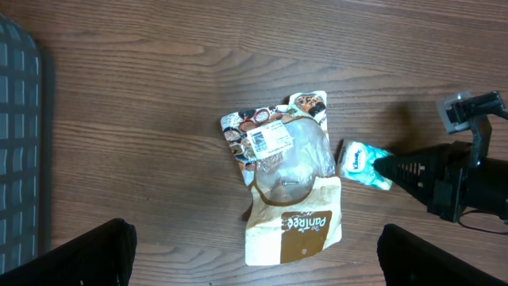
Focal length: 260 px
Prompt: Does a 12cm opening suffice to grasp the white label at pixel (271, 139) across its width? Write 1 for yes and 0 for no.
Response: 1

